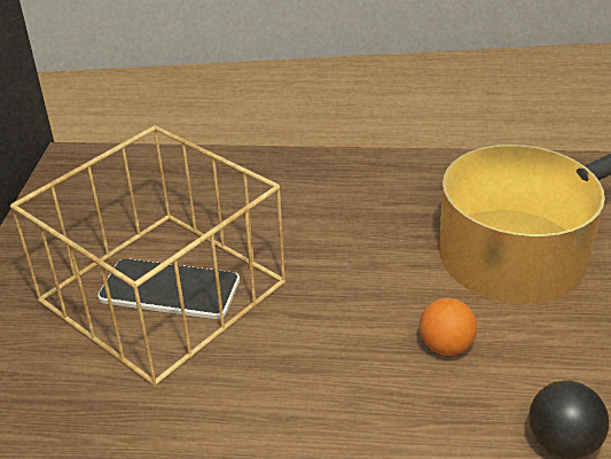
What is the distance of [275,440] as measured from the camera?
2.525 feet

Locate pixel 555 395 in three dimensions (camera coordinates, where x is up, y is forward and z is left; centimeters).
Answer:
(-14.1, 72.1, -21.3)

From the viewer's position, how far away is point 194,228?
1.00 metres

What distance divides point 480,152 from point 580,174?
11.3 cm

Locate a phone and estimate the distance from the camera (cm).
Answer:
(165,288), 92.3 cm

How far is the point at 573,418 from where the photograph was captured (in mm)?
706

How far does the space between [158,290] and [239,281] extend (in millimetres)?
89

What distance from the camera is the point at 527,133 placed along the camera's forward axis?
8.683ft

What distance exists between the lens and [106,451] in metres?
0.77

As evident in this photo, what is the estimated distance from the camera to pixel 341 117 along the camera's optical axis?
2758mm

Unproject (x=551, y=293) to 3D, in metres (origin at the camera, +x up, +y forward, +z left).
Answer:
(-0.068, 0.895, -0.262)

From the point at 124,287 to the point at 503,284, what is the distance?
0.41 metres

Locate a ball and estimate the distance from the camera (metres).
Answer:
(569,420), 0.706 metres

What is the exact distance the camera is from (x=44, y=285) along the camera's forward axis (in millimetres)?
945

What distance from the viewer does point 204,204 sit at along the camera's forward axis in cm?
105.7

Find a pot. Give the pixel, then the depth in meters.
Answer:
[532, 207], 1.010 meters
